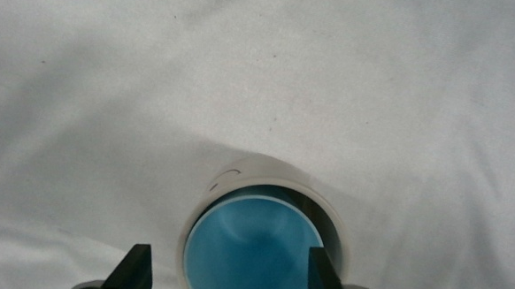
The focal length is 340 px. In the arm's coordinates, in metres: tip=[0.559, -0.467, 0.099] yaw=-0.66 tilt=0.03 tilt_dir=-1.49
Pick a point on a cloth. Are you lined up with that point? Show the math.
Cloth: at (141, 55)
Where the gripper would land: (234, 211)
Offset right in the image ≈ -0.065 m
Offset up in the image ≈ 0.114 m
Image right, in the arm's axes = (cos(yaw), sin(yaw)) = (cos(-0.66), sin(-0.66)) = (0.790, -0.613)
Image up, in the arm's axes = (-sin(yaw), cos(yaw)) = (0.613, 0.790)
Move = offset right × image right + offset up × image up = -0.065 × (0.790, -0.613) + 0.114 × (0.613, 0.790) = (0.019, 0.130) m
Target = tip + move = (0.559, -0.467) + (0.019, 0.130) = (0.578, -0.337) m
Distance to move = √(0.019² + 0.130²) = 0.131 m
Lined up (within 0.02 m)? 0.131 ≥ 0.02, so no
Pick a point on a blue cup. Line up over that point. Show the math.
Blue cup: at (251, 240)
Where the gripper would land: (234, 211)
Offset right in the image ≈ 0.012 m
Offset up in the image ≈ -0.021 m
Image right, in the arm's axes = (cos(yaw), sin(yaw)) = (cos(-0.66), sin(-0.66)) = (0.790, -0.613)
Image up, in the arm's axes = (-sin(yaw), cos(yaw)) = (0.613, 0.790)
Move = offset right × image right + offset up × image up = 0.012 × (0.790, -0.613) + (-0.021) × (0.613, 0.790) = (-0.003, -0.024) m
Target = tip + move = (0.559, -0.467) + (-0.003, -0.024) = (0.556, -0.491) m
Distance to move = √((-0.003)² + (-0.024)²) = 0.024 m
Already lined up (within 0.02 m)? 0.024 ≥ 0.02, so no
